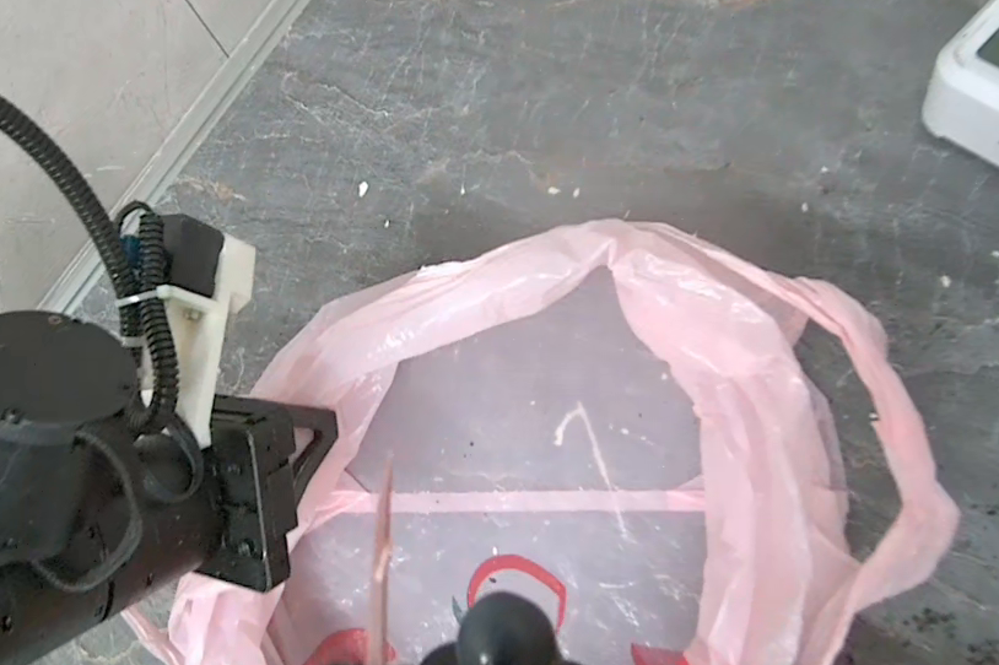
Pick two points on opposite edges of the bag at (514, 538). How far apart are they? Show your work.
Real size ≈ 36.1 cm
Edges: (150, 649), (918, 417)
Apparent size = √((918 − 150)² + (649 − 417)²) = 802 px
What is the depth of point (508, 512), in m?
0.43
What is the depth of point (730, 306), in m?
0.33
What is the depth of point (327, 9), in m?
0.65
